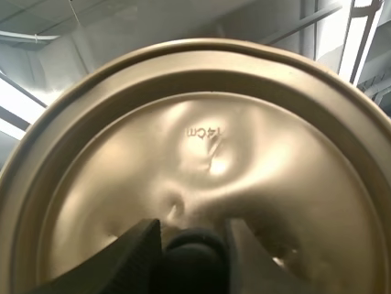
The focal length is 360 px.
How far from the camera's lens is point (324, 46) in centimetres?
233.5

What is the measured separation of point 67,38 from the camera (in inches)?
70.15

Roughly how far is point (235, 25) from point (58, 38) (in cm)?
92.8

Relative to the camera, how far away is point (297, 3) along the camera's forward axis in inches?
77.11

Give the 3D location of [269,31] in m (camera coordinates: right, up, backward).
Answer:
(0.447, 0.694, -2.100)

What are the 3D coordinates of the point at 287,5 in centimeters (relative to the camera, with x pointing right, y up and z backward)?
(51.6, 80.1, -195.5)

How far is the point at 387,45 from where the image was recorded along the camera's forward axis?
299.0cm

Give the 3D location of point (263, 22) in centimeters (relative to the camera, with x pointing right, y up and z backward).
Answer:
(39.3, 72.1, -202.3)

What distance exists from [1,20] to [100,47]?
17.22 inches

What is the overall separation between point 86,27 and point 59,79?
0.368m

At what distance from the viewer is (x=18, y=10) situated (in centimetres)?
159.3

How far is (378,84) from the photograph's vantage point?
3512mm

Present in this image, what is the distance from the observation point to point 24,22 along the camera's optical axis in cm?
164.7

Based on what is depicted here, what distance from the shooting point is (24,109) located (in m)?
1.107

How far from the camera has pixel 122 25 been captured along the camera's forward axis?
5.906 ft
